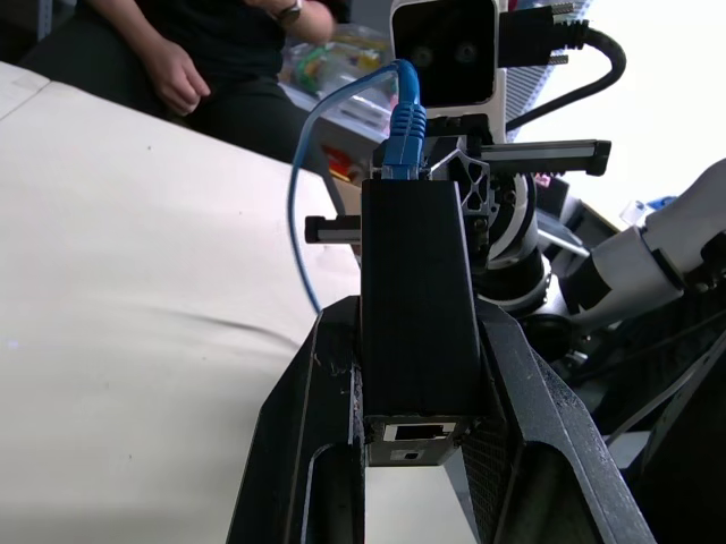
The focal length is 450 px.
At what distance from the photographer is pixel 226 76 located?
893 millimetres

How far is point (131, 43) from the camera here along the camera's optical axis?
2.586ft

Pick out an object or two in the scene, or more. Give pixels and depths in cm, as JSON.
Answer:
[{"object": "box", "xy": [421, 295], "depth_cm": 7.9}, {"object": "person", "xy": [182, 57], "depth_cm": 79.7}]

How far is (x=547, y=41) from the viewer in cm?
17.2

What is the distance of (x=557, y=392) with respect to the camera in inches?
2.60

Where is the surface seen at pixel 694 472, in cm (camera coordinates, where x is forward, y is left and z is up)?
(29.6, -22.3, -13.3)

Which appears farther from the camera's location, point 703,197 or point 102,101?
point 102,101

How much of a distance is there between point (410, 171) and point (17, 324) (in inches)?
10.62

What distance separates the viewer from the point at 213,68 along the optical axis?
88.3cm

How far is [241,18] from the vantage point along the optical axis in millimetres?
872

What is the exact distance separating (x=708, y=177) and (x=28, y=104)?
641 millimetres

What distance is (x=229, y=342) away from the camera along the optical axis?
1.058ft

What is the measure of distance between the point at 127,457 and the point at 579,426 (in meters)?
0.230

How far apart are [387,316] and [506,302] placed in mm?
282

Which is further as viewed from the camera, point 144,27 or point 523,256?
point 144,27

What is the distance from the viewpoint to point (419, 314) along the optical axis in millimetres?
78

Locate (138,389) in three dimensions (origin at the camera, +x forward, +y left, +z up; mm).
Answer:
(257, 130, -67)

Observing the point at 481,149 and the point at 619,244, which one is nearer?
the point at 481,149
